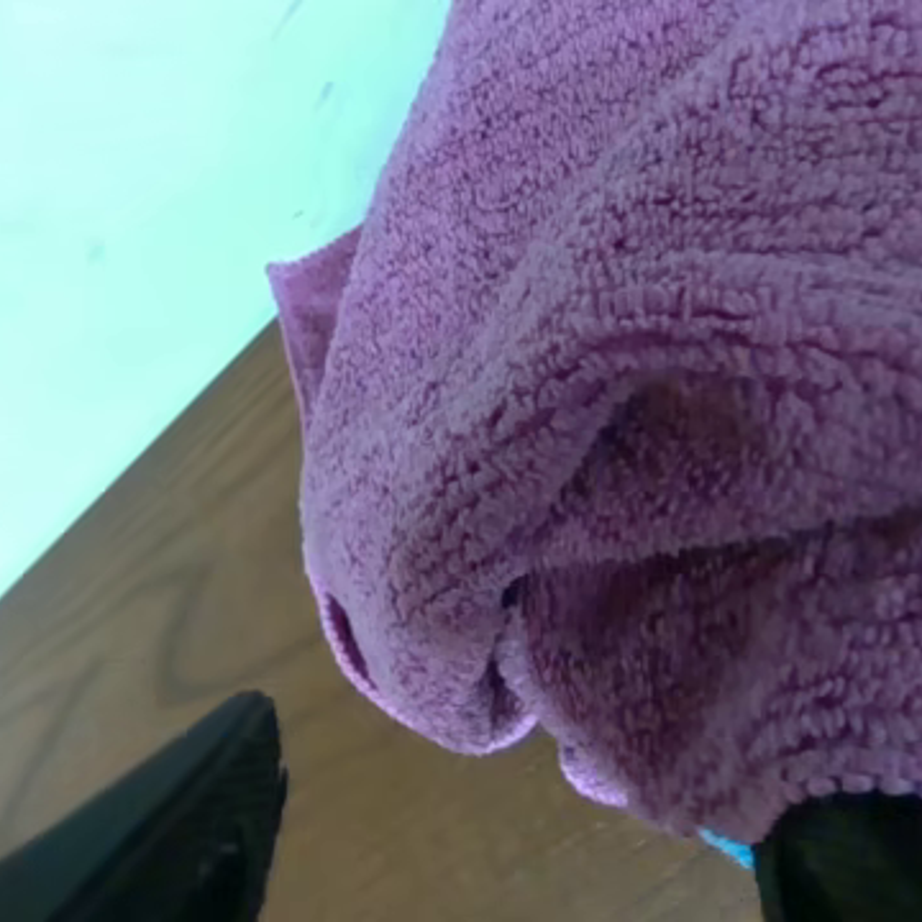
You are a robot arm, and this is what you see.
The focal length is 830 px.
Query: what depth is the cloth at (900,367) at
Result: about 3.6in
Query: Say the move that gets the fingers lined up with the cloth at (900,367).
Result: 1.7in to the right, 1.7in up
